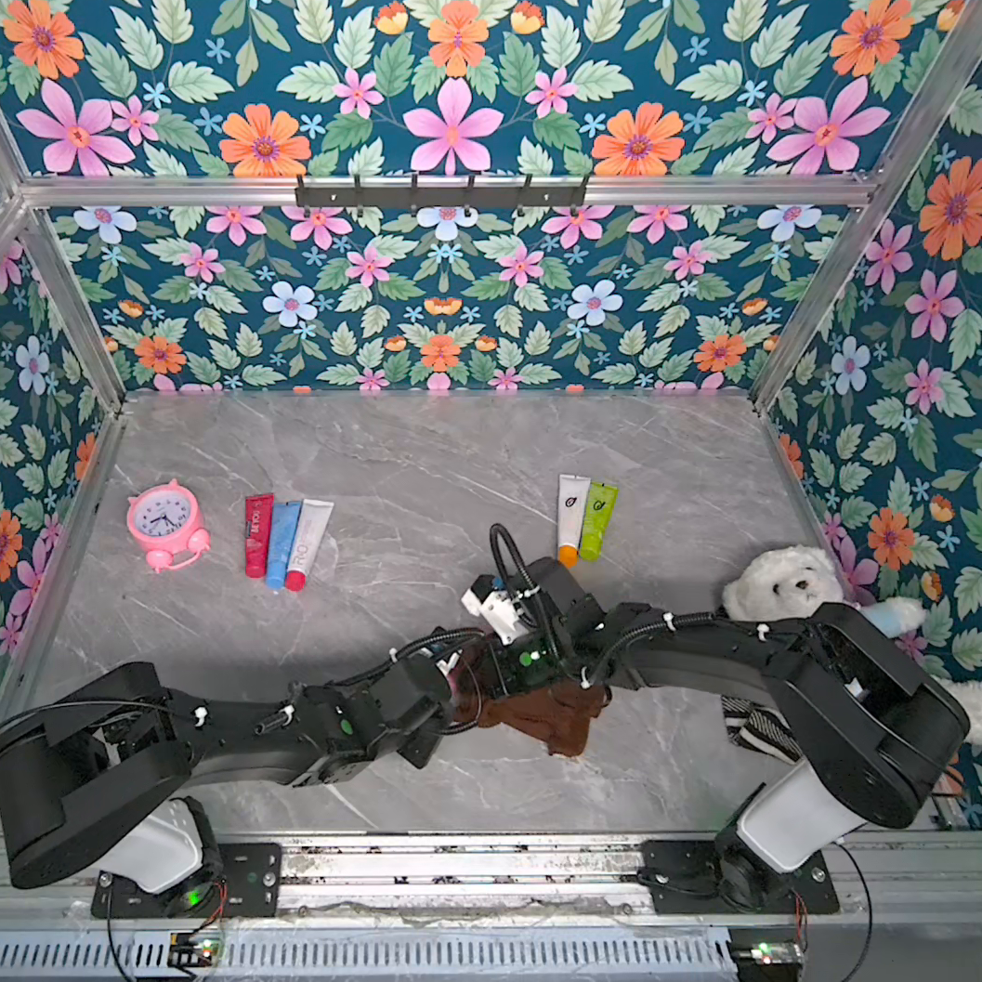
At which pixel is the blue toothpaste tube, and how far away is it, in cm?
(284, 517), 104.9 cm
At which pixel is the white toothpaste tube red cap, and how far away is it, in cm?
(316, 514), 105.4 cm
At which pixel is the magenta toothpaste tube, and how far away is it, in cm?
(260, 509), 105.4 cm
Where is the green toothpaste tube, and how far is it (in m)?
(603, 497), 1.069 m
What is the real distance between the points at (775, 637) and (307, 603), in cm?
62.4
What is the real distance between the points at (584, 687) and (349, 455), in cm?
58.7
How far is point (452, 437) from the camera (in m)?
1.160
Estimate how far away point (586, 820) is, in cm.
79.4
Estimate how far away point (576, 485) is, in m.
1.092
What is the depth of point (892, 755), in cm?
45.1
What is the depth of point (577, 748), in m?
0.837
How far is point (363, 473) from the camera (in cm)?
112.1
